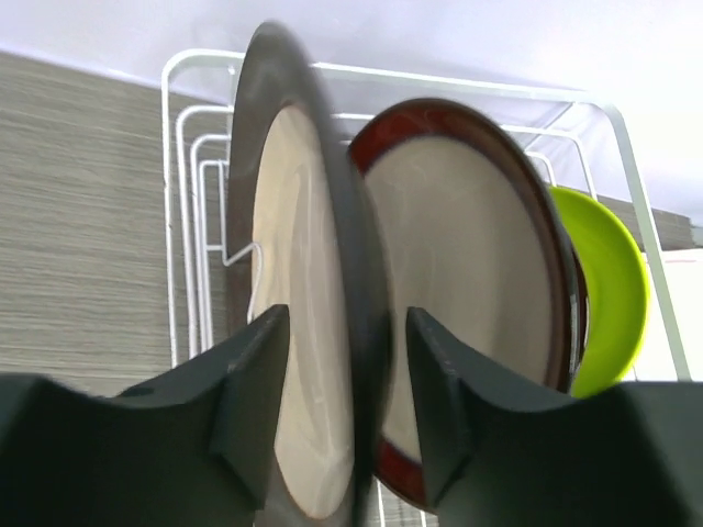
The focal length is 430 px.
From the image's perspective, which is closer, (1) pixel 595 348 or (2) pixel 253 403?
(2) pixel 253 403

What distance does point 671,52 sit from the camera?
0.860 feet

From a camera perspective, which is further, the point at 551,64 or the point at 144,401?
the point at 551,64

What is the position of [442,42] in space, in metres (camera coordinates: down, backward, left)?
(-0.139, -0.269, -0.056)

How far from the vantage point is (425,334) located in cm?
11.1

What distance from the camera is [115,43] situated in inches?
11.11

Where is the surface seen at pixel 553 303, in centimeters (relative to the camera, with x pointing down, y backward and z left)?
(1.5, -15.3, -7.1)

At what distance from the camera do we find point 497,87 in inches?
11.67

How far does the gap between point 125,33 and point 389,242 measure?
0.22m

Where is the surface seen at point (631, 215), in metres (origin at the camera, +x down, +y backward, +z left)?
(-0.049, -0.445, -0.290)

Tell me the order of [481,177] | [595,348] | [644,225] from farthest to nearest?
[644,225], [595,348], [481,177]

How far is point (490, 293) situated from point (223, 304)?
18.9 centimetres

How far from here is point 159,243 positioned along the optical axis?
294mm

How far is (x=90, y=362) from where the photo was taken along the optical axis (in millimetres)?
266

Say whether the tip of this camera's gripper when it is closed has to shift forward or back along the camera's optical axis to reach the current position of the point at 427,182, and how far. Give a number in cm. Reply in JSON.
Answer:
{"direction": "forward", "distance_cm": 6.6}

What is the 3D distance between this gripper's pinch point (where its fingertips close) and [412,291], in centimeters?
8.7

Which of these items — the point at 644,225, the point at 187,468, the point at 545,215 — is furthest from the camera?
the point at 644,225

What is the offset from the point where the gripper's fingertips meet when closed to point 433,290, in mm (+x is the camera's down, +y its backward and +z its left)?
(-4, -66, -43)

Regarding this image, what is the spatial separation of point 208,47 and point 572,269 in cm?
26.2

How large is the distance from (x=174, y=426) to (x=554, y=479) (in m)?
0.05

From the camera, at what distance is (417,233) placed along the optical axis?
224 mm

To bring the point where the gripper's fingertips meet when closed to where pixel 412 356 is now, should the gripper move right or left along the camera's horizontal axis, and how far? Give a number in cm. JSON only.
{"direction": "right", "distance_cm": 2.1}

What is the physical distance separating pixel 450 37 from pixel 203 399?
10.52 inches

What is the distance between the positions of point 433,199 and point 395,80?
0.347 feet

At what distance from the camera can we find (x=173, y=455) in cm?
5.7

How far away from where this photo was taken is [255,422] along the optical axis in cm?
9.9
